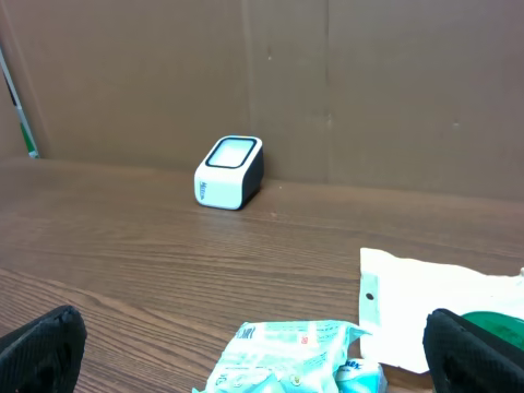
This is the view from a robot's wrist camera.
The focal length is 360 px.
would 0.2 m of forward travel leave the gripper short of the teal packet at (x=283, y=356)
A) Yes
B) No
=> B) No
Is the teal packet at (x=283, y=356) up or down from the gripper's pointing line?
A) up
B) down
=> B) down
